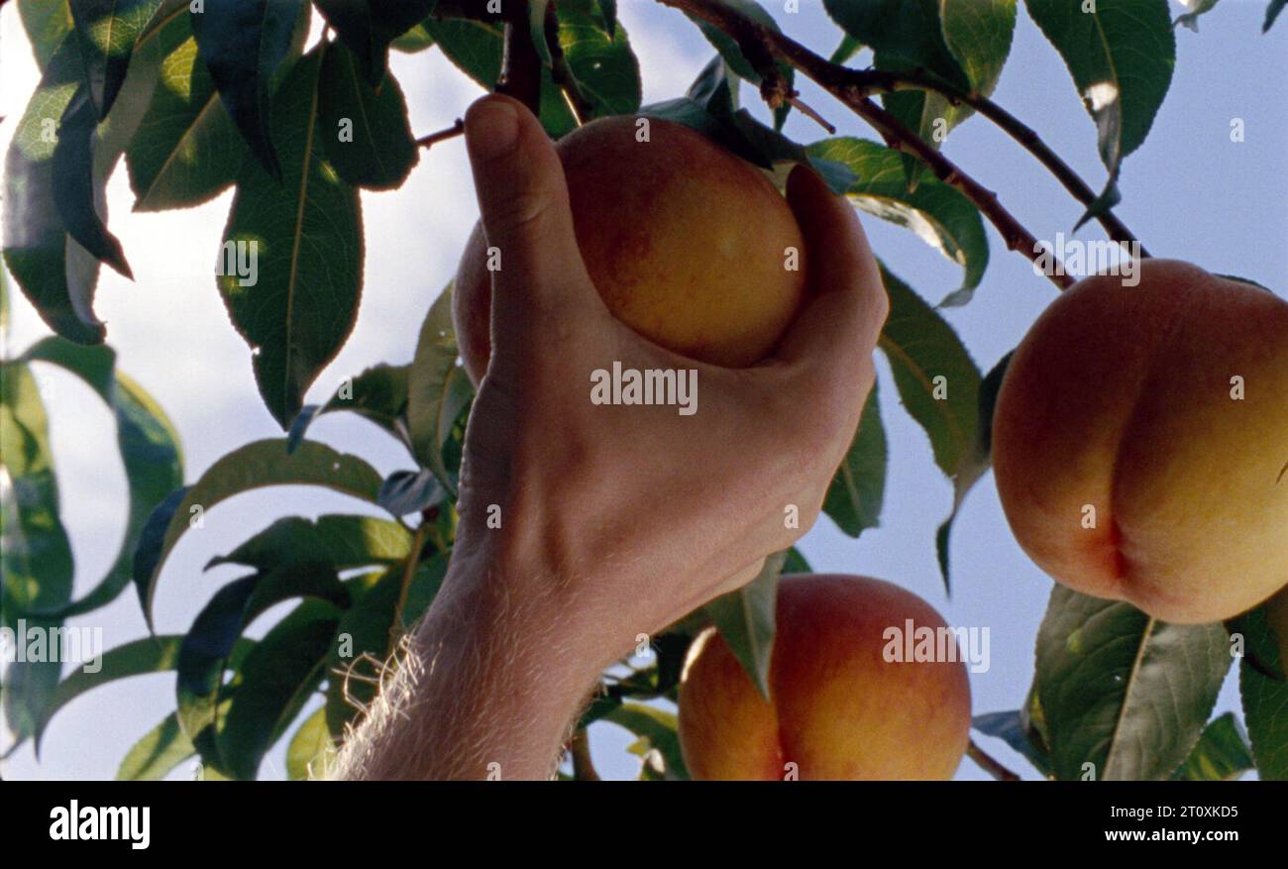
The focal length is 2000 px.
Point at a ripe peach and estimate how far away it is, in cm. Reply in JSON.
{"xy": [665, 245], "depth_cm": 42.7}
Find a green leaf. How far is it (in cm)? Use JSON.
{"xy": [292, 254], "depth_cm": 52.0}
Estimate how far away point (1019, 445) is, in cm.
49.4
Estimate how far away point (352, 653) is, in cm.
63.9
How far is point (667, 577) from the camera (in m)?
0.420
